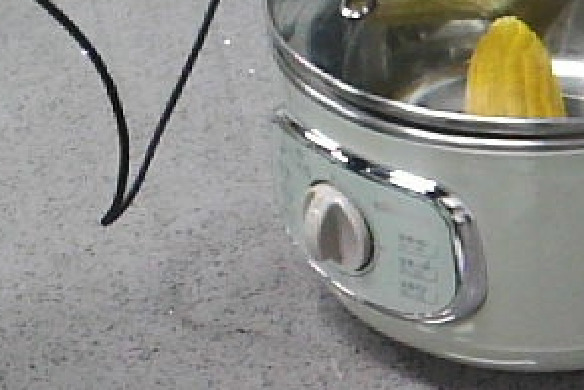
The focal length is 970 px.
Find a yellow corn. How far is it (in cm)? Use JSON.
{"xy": [513, 82], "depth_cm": 46.0}
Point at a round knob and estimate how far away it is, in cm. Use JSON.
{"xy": [337, 234], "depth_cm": 40.2}
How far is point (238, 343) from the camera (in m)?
0.48
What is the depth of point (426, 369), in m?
0.46
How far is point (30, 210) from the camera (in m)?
0.57
